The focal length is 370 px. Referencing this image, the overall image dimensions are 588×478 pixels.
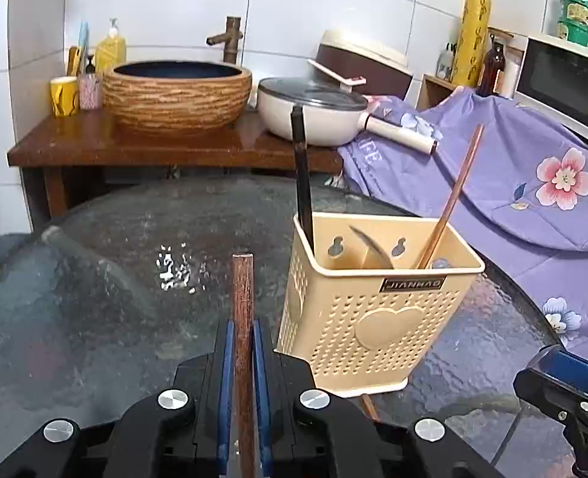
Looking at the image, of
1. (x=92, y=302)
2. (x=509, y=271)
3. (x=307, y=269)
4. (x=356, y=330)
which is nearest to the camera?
(x=307, y=269)

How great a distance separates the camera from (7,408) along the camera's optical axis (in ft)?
0.748

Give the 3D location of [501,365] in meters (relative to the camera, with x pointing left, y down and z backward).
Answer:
(-0.261, 0.154, -0.389)

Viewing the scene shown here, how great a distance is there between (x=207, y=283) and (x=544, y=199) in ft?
2.634

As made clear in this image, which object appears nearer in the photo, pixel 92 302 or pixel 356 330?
pixel 356 330

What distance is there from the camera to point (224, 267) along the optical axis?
1.506ft

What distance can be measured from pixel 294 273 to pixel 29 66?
0.904 m

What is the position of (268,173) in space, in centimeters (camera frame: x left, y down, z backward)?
(6.0, -15.6, -87.5)

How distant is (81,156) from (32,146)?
143 mm

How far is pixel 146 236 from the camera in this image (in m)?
0.479

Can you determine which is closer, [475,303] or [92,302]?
[92,302]

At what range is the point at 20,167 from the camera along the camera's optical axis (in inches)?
26.23

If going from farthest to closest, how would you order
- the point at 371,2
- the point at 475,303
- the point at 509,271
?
the point at 371,2, the point at 509,271, the point at 475,303

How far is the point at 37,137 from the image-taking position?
0.726m

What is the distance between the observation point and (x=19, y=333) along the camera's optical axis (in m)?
0.296

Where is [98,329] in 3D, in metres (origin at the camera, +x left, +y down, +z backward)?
(0.197, 0.094, -0.333)

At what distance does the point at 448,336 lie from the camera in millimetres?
420

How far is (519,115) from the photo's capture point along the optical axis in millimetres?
887

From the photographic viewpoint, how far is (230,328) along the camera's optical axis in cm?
11.5

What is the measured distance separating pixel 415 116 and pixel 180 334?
797 mm

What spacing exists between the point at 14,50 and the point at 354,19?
41.42 inches

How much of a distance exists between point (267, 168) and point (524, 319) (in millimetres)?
631

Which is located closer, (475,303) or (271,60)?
(475,303)
